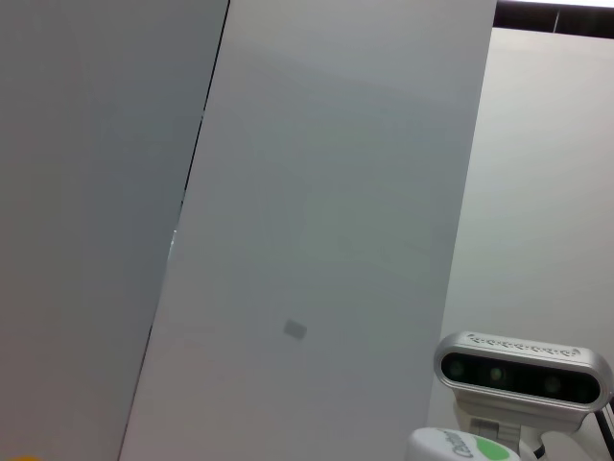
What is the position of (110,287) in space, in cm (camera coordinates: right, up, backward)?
(-22.9, -6.6, -71.0)

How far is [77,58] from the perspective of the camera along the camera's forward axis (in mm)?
576

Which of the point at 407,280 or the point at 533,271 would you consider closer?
the point at 407,280

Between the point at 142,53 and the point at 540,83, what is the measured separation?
2178 millimetres

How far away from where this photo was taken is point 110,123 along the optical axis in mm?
651

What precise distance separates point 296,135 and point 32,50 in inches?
16.42

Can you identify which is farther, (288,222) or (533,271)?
(533,271)

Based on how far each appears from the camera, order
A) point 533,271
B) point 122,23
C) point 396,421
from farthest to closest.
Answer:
point 533,271 → point 396,421 → point 122,23

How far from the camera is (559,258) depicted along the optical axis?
2.282 meters

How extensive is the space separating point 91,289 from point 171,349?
0.194 metres

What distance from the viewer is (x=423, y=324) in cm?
81.7

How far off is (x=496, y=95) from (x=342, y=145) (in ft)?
5.992

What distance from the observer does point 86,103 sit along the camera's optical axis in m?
0.604

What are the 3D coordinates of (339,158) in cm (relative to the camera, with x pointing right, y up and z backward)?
(5.6, 10.9, -85.7)

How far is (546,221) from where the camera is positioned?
2306 mm

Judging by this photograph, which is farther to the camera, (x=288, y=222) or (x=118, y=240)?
(x=288, y=222)

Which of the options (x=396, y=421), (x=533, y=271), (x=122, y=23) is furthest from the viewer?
(x=533, y=271)

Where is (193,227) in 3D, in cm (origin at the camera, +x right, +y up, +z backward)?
(-15.7, 0.9, -85.1)

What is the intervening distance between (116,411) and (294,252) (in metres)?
0.318

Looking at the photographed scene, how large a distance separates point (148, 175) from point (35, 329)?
0.246m

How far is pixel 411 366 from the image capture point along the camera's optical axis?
0.810 meters

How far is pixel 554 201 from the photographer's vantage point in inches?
91.17

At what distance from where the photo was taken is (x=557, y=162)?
233.9 centimetres
